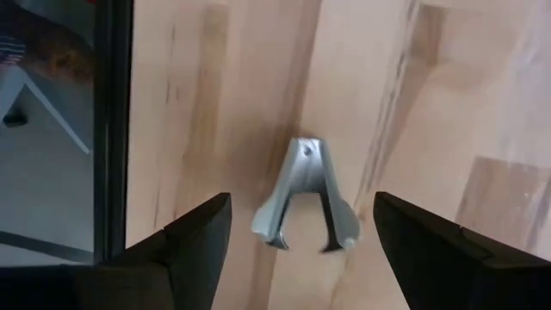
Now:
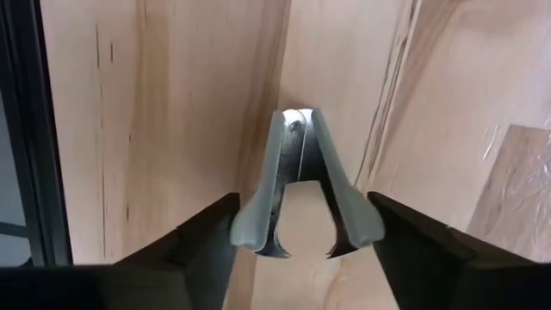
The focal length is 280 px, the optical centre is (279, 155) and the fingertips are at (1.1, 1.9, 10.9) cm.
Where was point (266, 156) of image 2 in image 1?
[282, 171]
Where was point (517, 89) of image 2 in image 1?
[480, 130]
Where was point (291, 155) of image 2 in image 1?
[301, 172]
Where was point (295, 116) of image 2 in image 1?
[307, 144]
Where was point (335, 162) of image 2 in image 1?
[332, 181]
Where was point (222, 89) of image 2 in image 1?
[257, 122]
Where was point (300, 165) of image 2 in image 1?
[306, 180]
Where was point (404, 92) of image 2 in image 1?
[393, 131]
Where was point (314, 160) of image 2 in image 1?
[317, 178]
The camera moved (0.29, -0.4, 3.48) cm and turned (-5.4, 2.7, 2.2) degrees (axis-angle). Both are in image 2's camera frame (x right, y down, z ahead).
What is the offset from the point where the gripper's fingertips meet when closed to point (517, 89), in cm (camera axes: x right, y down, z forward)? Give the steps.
Same point in image 1: (480, 130)
Lens distortion: small
With the camera's turn undone = (480, 130) rotated by (5.4, -2.7, -2.2) degrees = (462, 97)
Disparity in x = 462 - 517 = -55 px
Pixels from centre = 462 - 279 = 183 px
Depth = (focal length × move right - pixels from centre × move ahead) / disparity = (280 × 0.29 - 183 × 3.48) / (-55) = (81.2 - 636.84) / (-55) = -555.64 / (-55) = 10.1 cm
Right of the camera = (x - centre x) × depth / focal length = (517 - 279) × 10.1 / 280 = 8.6 cm
Down from the camera = (y - centre y) × depth / focal length = (89 - 155) × 10.1 / 280 = -2.4 cm
Offset = (right, down, depth) - fingertips = (8.6, -2.4, 10.1) - (1.1, 1.9, 10.9) = (7.5, -4.3, -0.8) cm
Would the fingertips close on that exact spot? no
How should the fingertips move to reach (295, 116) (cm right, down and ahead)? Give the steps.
Same point in image 1: (307, 144)
Lens distortion: small
With the camera's turn undone = (307, 144) rotated by (5.4, -2.7, -2.2) degrees = (293, 117)
Disparity in x = 293 - 295 = -2 px, too small to triangulate
Depth by eye ≈ 9.9 cm
Right of the camera = (x - centre x) × depth / focal length = (295 - 279) × 9.9 / 280 = 0.6 cm
Down from the camera = (y - centre y) × depth / focal length = (116 - 155) × 9.9 / 280 = -1.4 cm
Offset = (right, down, depth) - fingertips = (0.6, -1.4, 9.9) - (1.1, 1.9, 10.9) = (-0.5, -3.3, -1.0) cm
Would the fingertips close on that exact spot? no
